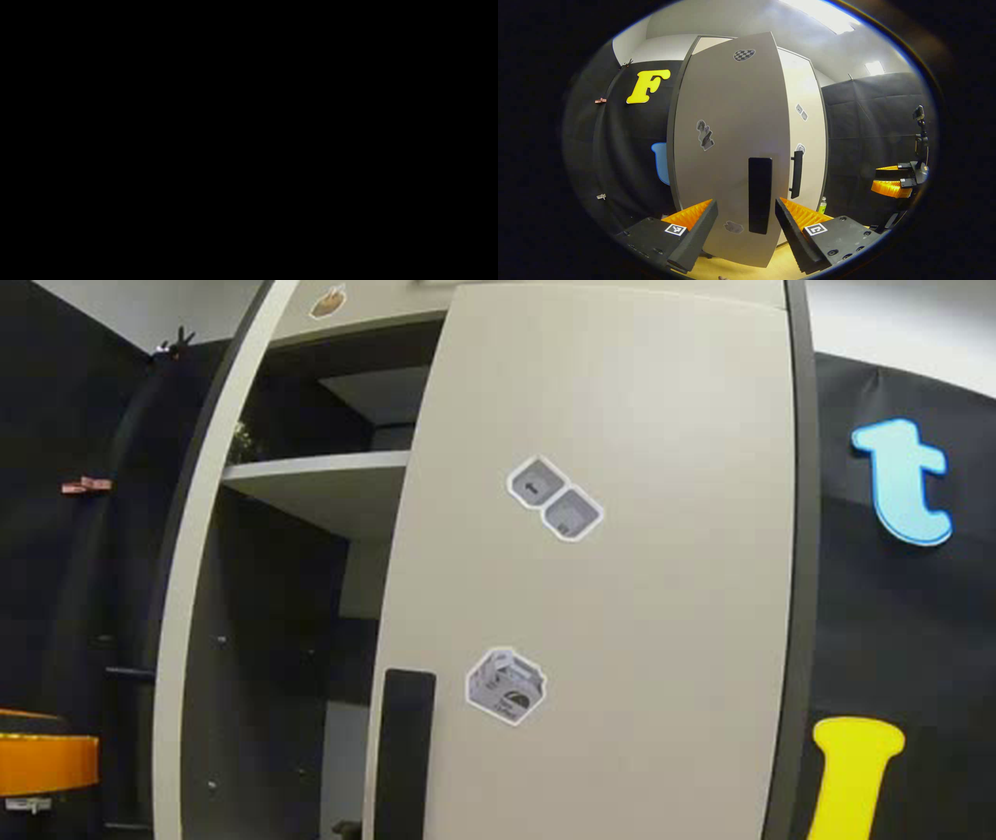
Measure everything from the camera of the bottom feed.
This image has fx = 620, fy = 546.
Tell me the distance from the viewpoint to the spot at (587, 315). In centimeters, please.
40.1 centimeters

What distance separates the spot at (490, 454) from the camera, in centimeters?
37.8 centimeters

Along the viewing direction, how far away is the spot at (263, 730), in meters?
0.611 meters

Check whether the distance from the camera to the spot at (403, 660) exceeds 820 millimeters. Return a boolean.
False

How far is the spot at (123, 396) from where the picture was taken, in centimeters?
108.1 centimeters

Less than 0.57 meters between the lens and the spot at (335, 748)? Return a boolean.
False

